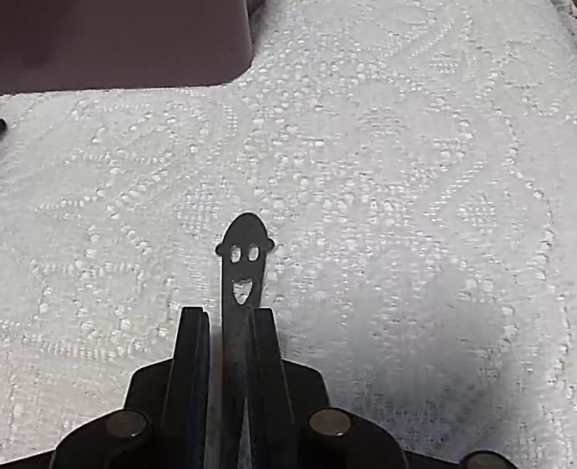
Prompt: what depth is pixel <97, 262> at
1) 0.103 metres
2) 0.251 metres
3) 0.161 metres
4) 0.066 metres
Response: 3)

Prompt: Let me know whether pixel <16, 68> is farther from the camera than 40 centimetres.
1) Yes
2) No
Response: 2)

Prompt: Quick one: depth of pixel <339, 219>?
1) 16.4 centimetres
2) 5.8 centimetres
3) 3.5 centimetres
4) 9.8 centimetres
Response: 1)

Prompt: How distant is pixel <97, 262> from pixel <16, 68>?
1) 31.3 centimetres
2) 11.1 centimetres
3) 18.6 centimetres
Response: 2)

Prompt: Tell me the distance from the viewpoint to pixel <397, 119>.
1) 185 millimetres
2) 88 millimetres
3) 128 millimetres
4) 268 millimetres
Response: 1)

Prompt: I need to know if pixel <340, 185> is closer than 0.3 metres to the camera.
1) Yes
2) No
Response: 1)

